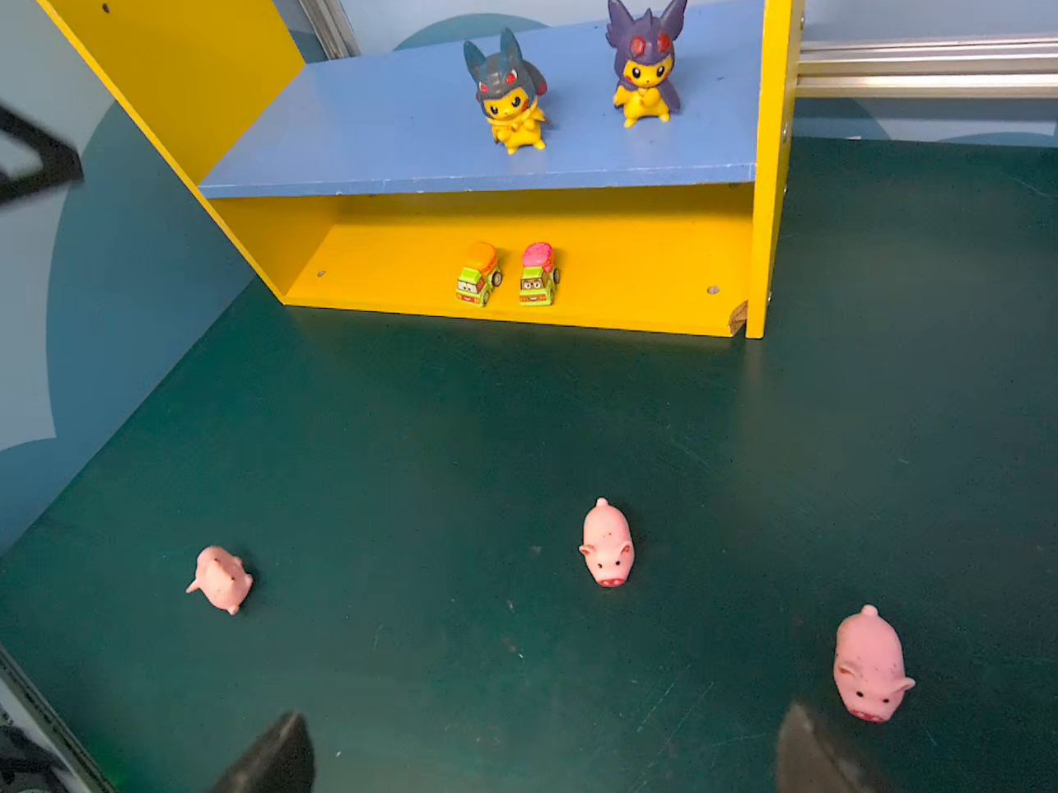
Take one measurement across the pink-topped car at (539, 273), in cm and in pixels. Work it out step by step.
Physical span ≈ 5.4 cm
Endpoints: (536, 305), (543, 243)
Span in the image = sqrt((543 - 536)^2 + (305 - 243)^2) = 62 px
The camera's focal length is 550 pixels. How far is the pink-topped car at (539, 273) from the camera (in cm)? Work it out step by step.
Distance from the camera = focal length * physical span / span in the image = 550 * 5.4 / 62 = 47.9 cm
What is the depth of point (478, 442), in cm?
46.1
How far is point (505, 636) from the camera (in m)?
0.37
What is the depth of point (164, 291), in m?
0.61
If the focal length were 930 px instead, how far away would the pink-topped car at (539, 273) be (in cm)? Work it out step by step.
Distance from the camera = focal length * physical span / span in the image = 930 * 5.4 / 62 = 81.0 cm
